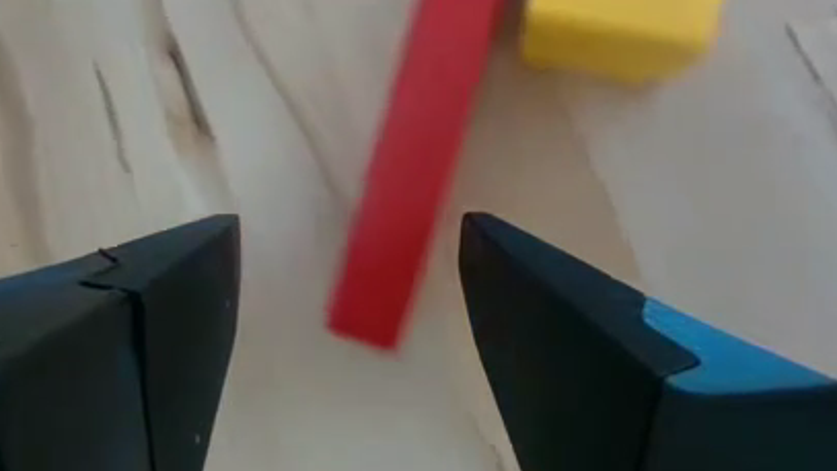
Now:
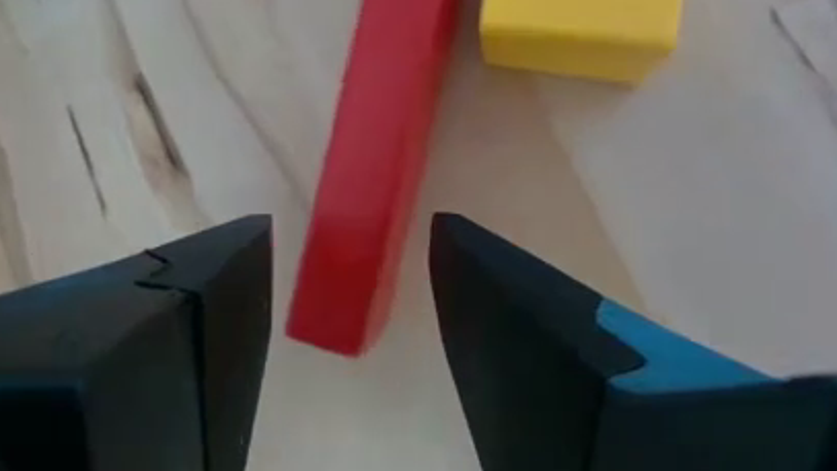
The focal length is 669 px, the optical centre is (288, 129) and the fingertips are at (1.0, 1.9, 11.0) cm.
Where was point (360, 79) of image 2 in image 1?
[414, 75]
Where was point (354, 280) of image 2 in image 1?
[396, 272]
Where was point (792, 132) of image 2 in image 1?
[797, 140]
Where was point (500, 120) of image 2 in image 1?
[528, 114]
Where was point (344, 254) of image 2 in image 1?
[387, 245]
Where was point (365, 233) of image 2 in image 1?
[408, 224]
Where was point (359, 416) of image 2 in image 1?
[384, 403]
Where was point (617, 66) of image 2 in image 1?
[647, 66]
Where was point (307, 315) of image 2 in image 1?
[345, 306]
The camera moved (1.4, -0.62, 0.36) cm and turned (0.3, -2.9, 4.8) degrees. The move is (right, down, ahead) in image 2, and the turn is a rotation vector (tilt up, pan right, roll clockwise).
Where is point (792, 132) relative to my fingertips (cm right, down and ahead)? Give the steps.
Same point in image 1: (797, 140)
Lens distortion: small
Without the rotation = (797, 140) rotated by (-0.3, 2.9, -4.8) degrees = (852, 98)
Disparity in x = 852 - 792 = 60 px
Pixels from centre = 852 - 288 = 564 px
Depth = (focal length * move right - pixels from centre * move ahead) / disparity = (669 * 1.4 - 564 * 0.36) / 60 = (936.6 - 203.04) / 60 = 733.56 / 60 = 12.2 cm
Right of the camera = (x - centre x) * depth / focal length = (792 - 288) * 12.2 / 669 = 9.2 cm
Down from the camera = (y - centre y) * depth / focal length = (132 - 129) * 12.2 / 669 = 0.1 cm
Offset = (right, down, depth) - fingertips = (9.2, 0.1, 12.2) - (1.0, 1.9, 11.0) = (8.2, -1.8, 1.2) cm
Between the fingers? no
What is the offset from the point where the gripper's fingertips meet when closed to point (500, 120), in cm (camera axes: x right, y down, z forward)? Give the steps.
Same point in image 1: (528, 114)
Lens distortion: small
Without the rotation = (528, 114) rotated by (-0.3, 2.9, -4.8) degrees = (565, 95)
Disparity in x = 565 - 500 = 65 px
Pixels from centre = 565 - 288 = 277 px
Depth = (focal length * move right - pixels from centre * move ahead) / disparity = (669 * 1.4 - 277 * 0.36) / 65 = (936.6 - 99.72) / 65 = 836.88 / 65 = 12.9 cm
Right of the camera = (x - centre x) * depth / focal length = (500 - 288) * 12.9 / 669 = 4.1 cm
Down from the camera = (y - centre y) * depth / focal length = (120 - 129) * 12.9 / 669 = -0.2 cm
Offset = (right, down, depth) - fingertips = (4.1, -0.2, 12.9) - (1.0, 1.9, 11.0) = (3.1, -2.1, 1.9) cm
Between the fingers? no
